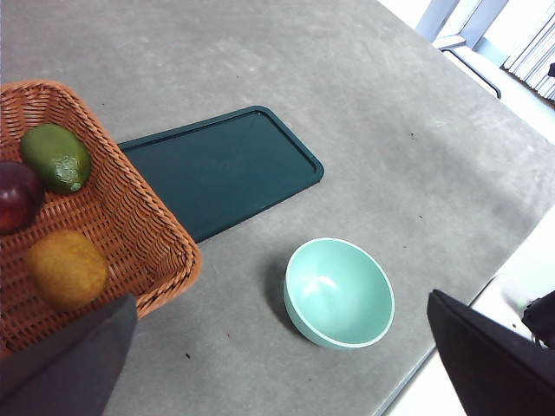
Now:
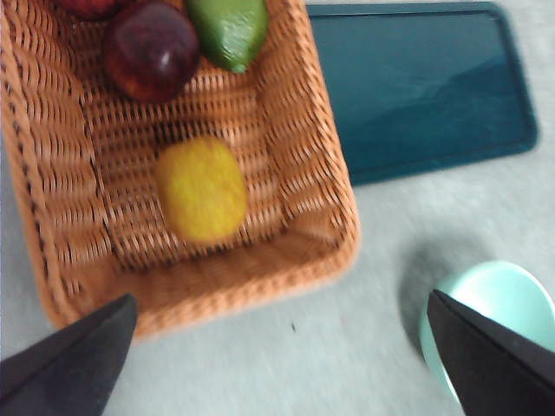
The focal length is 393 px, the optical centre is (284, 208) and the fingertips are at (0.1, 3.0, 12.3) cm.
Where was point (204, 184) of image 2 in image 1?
[63, 257]
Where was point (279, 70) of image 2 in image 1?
[107, 179]
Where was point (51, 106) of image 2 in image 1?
out of view
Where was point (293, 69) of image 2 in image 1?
[115, 173]
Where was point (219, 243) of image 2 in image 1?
[93, 299]
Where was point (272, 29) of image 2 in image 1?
[94, 157]
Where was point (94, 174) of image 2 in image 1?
out of view
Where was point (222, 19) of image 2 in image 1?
[51, 158]
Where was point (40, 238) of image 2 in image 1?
out of view
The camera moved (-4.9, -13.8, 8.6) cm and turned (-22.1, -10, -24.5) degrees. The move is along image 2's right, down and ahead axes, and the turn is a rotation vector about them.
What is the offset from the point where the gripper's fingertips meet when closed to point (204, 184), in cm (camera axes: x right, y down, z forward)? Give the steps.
In image 1: (63, 257)
Lens distortion: small
Corrected for the turn = (63, 257) rotated by (22.1, 10, 24.5) degrees = (165, 26)
Shift in y = 26 - 184 = -158 px
Pixels from centre = 26 - 208 = -182 px
Depth = (focal length * move down - pixels from centre * move ahead) / shift = (393 * (-13.8) - (-182) * 8.6) / (-158) = (-5423.4 - (-1565.2)) / (-158) = -3858.2 / (-158) = 24.4 cm
Right of the camera = (x - centre x) * depth / focal length = (204 - 284) * 24.4 / 393 = -5.0 cm
Down from the camera = (y - centre y) * depth / focal length = (184 - 208) * 24.4 / 393 = -1.5 cm
From the fingertips = (right, down, depth) - fingertips = (-5.0, -1.5, 24.4) - (0.1, 3.0, 12.3) = (-5.1, -4.5, 12.1) cm
Would closing now pinch that exact spot? no
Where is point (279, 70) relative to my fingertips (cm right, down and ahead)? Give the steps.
In image 1: (107, 179)
Lens distortion: small
Corrected for the turn = (107, 179) rotated by (22.1, 10, 24.5) degrees = (228, -41)
Shift in y = -41 - 70 = -111 px
Pixels from centre = -41 - 208 = -249 px
Depth = (focal length * move down - pixels from centre * move ahead) / shift = (393 * (-13.8) - (-249) * 8.6) / (-111) = (-5423.4 - (-2141.4)) / (-111) = -3282 / (-111) = 29.6 cm
Right of the camera = (x - centre x) * depth / focal length = (279 - 284) * 29.6 / 393 = -0.4 cm
Down from the camera = (y - centre y) * depth / focal length = (70 - 208) * 29.6 / 393 = -10.4 cm
From the fingertips = (right, down, depth) - fingertips = (-0.4, -10.4, 29.6) - (0.1, 3.0, 12.3) = (-0.5, -13.4, 17.3) cm
Would closing now pinch that exact spot? no
